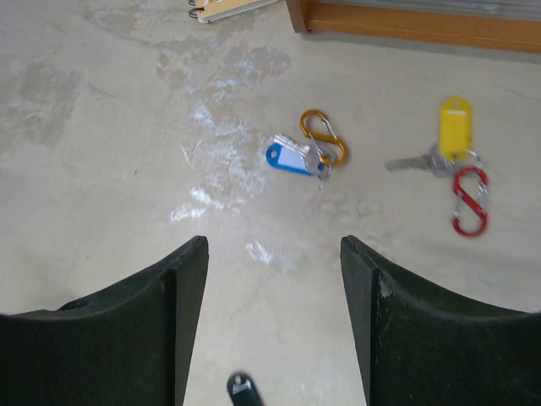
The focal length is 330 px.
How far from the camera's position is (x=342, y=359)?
0.252m

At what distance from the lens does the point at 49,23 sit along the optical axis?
340 mm

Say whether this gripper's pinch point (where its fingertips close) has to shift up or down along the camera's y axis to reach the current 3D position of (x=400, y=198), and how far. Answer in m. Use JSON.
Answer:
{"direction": "up", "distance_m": 0.023}

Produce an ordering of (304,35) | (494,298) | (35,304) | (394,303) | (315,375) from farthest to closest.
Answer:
(35,304), (304,35), (315,375), (494,298), (394,303)

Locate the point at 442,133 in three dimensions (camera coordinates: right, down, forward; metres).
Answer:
(0.125, -0.056, 0.248)

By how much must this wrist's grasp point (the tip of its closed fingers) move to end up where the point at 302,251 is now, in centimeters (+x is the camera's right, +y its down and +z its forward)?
(2.2, 1.9, 11.6)

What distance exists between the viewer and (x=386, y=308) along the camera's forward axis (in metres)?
0.088

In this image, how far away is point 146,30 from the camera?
31.4 centimetres

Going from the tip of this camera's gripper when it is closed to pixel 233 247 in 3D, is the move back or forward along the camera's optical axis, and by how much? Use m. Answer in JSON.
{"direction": "forward", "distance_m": 0.129}

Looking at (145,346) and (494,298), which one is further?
(494,298)

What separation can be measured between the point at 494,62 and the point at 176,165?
0.879 feet

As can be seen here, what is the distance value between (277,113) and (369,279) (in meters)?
0.205

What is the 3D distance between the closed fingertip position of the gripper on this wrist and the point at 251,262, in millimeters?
129

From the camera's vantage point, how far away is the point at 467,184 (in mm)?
243

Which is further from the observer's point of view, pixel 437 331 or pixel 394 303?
pixel 394 303

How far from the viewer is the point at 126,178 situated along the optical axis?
1.002ft

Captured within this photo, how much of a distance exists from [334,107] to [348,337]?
0.181 meters

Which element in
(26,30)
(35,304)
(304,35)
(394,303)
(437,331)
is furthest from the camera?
(26,30)

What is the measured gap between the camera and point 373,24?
0.243m

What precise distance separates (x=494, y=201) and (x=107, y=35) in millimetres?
374

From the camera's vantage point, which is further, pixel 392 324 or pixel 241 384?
pixel 241 384

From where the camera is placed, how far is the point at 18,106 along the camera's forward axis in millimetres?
340

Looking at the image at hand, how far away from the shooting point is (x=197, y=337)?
0.279m

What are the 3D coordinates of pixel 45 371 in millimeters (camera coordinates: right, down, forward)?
(-36, 25, 51)

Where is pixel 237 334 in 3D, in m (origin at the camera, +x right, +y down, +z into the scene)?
(-0.032, 0.104, 0.272)

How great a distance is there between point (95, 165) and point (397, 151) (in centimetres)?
27.3

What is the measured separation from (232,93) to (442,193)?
190 mm
